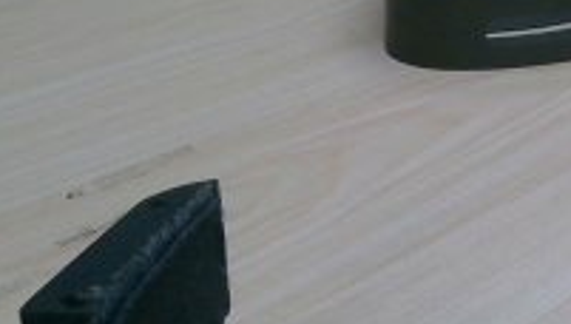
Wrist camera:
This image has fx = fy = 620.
Along the viewing direction, how far away is point (174, 260) in cm? Tell me briefly. Close to 8.5 cm.
Along the viewing direction, how far away is point (396, 297) in cm? Tell me briefly. Close to 19.7 cm.
Along the viewing direction, how far away is point (78, 285) in cm? Tell me briefly. Close to 7.4 cm.
Along the viewing direction, how far away is point (32, 282) in cm? Tell me briefly. Close to 23.0 cm.
Along the viewing direction, how far away is point (427, 294) in cm? Tell me briefly. Close to 19.6 cm.
Along the viewing direction, how far away is point (532, 109) in cm? Tell me briefly. Close to 26.0 cm.
